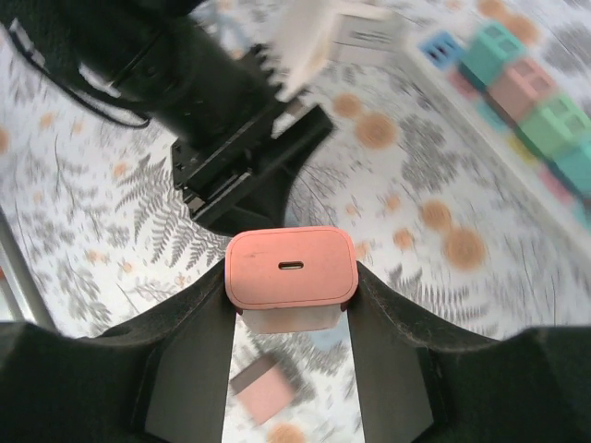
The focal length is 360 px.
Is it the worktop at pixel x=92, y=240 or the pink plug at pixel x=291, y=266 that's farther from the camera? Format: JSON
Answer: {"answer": "worktop"}
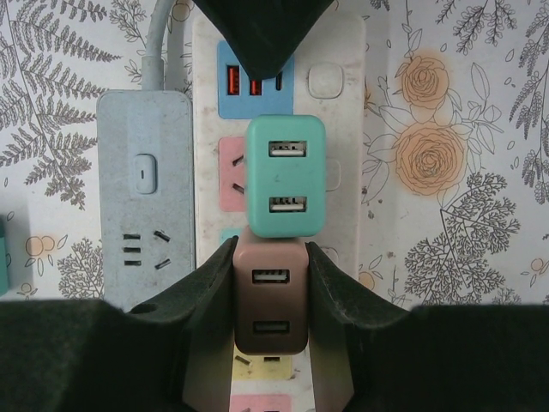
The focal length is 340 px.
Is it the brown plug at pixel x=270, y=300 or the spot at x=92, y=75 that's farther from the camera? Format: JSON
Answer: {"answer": "spot at x=92, y=75"}
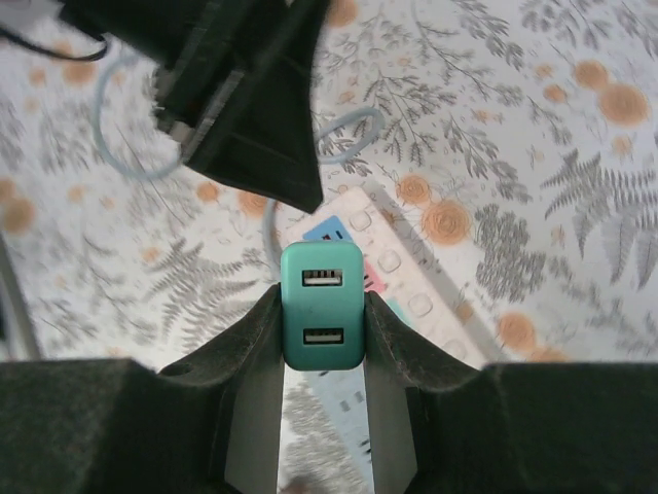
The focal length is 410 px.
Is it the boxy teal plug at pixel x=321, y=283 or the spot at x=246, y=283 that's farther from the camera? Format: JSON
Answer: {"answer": "spot at x=246, y=283"}
